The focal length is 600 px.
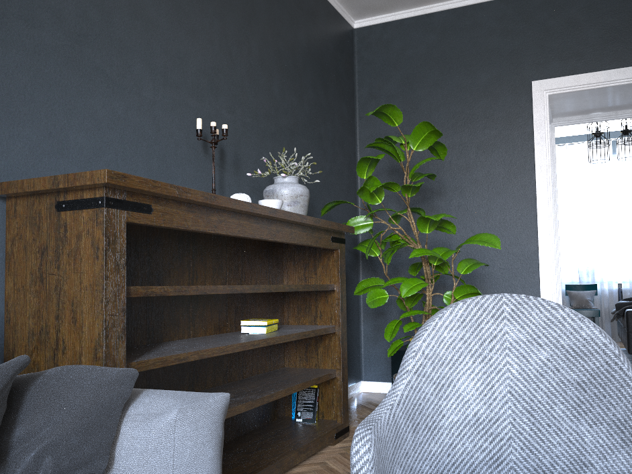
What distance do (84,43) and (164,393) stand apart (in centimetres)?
149

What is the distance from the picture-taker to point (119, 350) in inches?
67.7

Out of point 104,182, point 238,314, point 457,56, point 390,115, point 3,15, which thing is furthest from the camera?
point 457,56

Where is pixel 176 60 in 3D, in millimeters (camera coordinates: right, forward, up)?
(-637, 2738, 806)

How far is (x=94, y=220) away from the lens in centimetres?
172

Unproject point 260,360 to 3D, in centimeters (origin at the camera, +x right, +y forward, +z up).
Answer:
(-30, 319, -67)

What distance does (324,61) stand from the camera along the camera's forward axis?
4322mm

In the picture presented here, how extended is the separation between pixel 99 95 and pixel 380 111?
69.4 inches

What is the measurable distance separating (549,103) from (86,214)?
153 inches

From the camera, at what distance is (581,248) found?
27.0 feet

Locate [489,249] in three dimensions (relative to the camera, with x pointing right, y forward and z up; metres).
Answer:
(1.27, 4.36, -0.09)

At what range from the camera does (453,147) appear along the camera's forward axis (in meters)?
4.53

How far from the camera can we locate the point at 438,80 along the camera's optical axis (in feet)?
15.1

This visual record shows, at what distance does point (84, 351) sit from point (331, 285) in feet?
5.64

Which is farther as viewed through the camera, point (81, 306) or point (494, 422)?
point (81, 306)

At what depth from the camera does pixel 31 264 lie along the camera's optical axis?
1808mm

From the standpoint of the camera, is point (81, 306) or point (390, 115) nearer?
point (81, 306)

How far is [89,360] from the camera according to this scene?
5.54 feet

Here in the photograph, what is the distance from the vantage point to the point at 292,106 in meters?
3.81

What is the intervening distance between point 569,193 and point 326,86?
17.5ft

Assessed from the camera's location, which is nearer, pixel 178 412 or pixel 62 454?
pixel 62 454

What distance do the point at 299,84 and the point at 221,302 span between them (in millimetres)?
1709

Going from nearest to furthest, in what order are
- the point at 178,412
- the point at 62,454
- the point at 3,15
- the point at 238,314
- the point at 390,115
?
1. the point at 62,454
2. the point at 178,412
3. the point at 3,15
4. the point at 238,314
5. the point at 390,115
